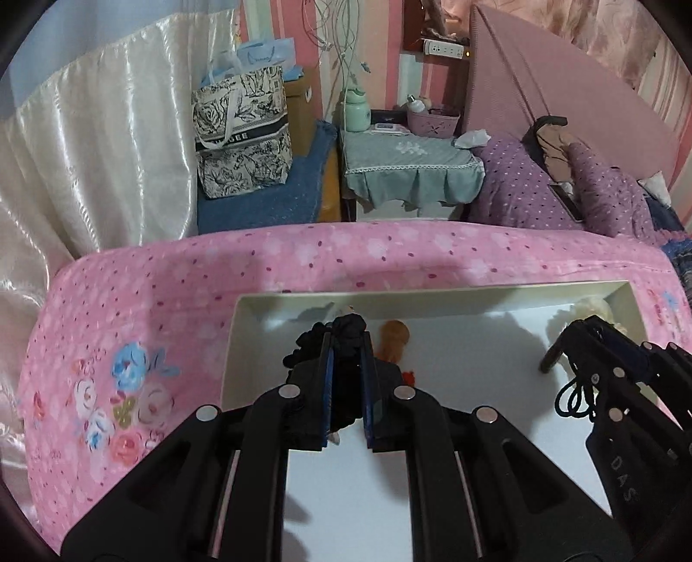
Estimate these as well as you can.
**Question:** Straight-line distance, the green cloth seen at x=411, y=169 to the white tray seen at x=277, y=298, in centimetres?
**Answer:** 73.1 cm

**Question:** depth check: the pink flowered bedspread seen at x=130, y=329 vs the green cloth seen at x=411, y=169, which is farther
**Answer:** The green cloth

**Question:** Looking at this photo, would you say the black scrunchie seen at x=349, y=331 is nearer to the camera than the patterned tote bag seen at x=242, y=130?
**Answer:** Yes

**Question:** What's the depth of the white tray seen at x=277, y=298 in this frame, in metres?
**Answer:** 0.147 m

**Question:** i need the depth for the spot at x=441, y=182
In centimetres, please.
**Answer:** 78.3 cm

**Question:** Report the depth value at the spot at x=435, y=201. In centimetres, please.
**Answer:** 85.2 cm

